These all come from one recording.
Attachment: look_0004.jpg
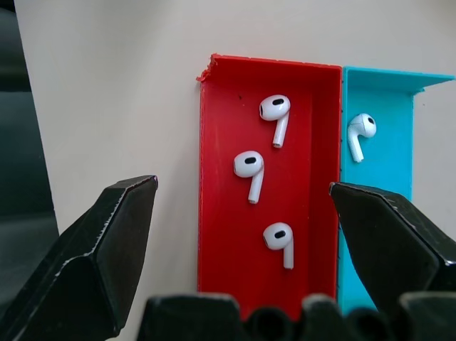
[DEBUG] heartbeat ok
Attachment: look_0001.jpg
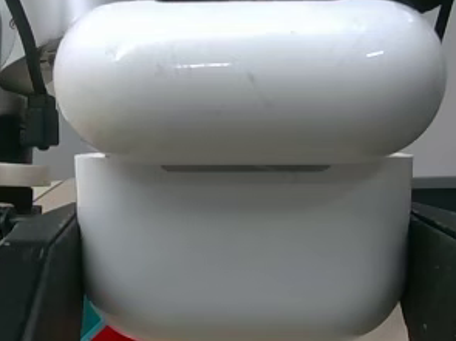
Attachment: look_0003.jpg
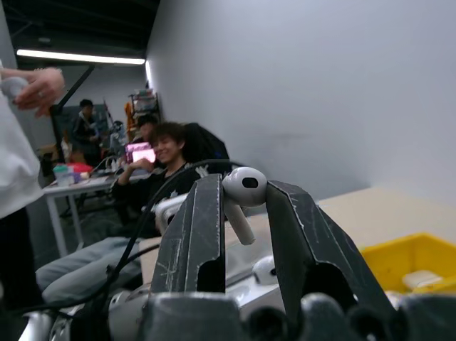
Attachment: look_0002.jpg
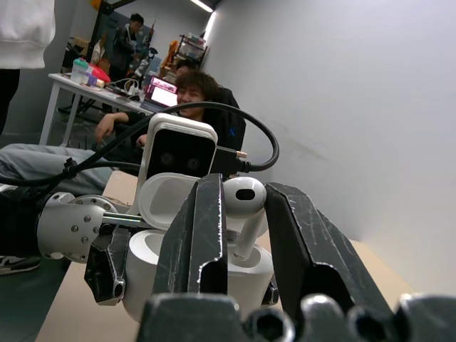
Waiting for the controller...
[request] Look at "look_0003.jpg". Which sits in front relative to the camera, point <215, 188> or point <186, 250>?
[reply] Point <186, 250>, I think.
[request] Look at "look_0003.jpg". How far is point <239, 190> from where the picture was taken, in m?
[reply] Its depth is about 0.10 meters.
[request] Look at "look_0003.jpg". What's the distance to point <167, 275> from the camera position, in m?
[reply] Approximately 0.06 meters.
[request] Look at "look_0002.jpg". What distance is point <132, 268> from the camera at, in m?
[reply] Approximately 0.13 meters.
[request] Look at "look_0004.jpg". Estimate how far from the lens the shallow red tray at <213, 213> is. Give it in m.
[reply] 0.17 meters or so.
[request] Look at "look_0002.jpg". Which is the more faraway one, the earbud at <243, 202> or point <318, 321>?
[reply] The earbud at <243, 202> sits farther back.
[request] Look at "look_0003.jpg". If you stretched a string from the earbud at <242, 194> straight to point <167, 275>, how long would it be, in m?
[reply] Close to 0.05 meters.
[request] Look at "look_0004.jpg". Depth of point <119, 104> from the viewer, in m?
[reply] Point <119, 104> sits about 0.17 meters away.
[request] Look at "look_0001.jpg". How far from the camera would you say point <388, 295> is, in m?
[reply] Somewhere near 0.09 meters.
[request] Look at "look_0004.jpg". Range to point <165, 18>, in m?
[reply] It's about 0.17 meters away.
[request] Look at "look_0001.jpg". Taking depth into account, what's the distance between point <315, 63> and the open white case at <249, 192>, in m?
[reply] Somewhere around 0.02 meters.
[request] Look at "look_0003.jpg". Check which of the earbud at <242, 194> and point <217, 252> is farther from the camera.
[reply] The earbud at <242, 194>, it's more distant.
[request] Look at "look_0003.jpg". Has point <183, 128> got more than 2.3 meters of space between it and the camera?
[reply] No.
